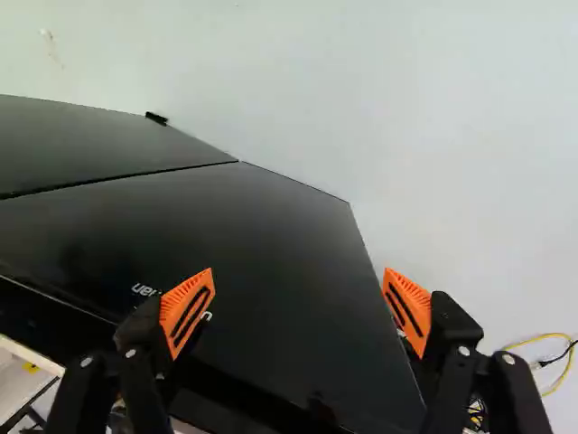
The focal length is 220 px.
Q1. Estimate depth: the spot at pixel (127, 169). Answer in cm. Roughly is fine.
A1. Depth: 39 centimeters.

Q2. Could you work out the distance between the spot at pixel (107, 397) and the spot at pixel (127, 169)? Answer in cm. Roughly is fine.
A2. It comes to 40 centimeters.

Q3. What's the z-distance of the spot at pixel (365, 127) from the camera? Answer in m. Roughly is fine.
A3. About 0.78 meters.

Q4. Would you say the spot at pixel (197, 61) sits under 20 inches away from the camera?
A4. no

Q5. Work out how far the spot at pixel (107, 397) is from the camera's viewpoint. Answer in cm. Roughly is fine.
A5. 10 centimeters, roughly.

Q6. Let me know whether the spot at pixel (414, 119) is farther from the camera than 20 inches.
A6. yes

